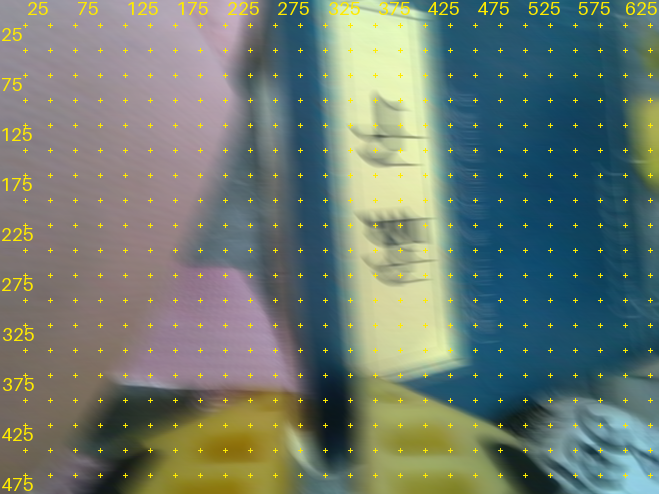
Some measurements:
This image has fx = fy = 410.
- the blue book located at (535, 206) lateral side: right
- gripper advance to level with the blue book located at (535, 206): 4.6 cm
